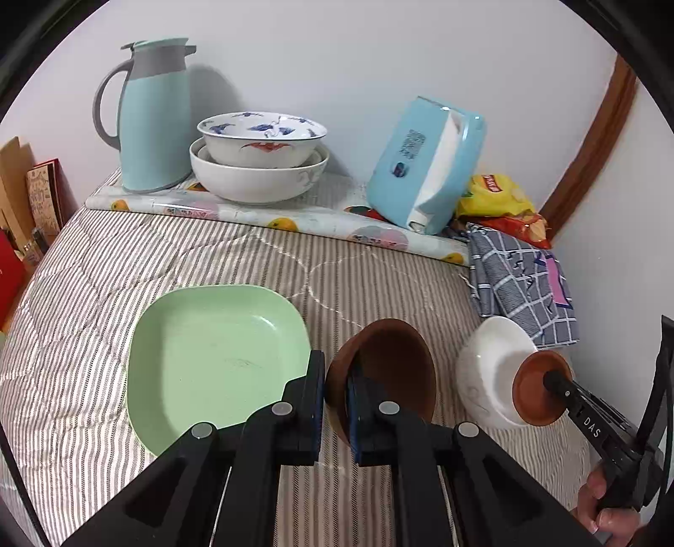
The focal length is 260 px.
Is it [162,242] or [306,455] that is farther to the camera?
[162,242]

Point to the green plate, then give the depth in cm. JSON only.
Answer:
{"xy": [211, 358], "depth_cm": 19.0}

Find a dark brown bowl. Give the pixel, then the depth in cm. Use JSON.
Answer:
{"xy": [392, 366], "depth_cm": 13.9}

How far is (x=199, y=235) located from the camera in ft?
0.916

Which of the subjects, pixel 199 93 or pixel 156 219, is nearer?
pixel 156 219

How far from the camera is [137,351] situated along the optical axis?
153mm

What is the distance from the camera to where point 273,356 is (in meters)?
0.203

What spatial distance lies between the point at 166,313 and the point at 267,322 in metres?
0.090

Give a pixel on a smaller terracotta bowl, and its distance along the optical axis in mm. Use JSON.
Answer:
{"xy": [535, 389], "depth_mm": 173}

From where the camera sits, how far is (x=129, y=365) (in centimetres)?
14.0

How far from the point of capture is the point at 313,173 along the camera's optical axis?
11.50 inches

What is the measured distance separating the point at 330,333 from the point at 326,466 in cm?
12.4

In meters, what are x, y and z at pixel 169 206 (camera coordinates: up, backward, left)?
(0.111, -0.271, 0.208)

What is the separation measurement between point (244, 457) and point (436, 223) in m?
0.379

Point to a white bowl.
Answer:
(489,370)

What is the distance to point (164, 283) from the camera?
23.0cm

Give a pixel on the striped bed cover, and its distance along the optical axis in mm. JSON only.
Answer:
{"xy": [169, 253], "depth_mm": 254}

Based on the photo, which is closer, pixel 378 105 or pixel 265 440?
pixel 265 440

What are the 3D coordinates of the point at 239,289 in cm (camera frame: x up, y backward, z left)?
(0.2, -20.4, 7.7)

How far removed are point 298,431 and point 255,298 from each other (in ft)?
0.498

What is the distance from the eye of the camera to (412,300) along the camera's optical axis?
0.983 feet

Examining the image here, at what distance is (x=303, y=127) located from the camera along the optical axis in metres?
0.341

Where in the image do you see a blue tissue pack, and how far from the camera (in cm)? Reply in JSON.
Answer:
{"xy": [426, 164], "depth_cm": 29.3}
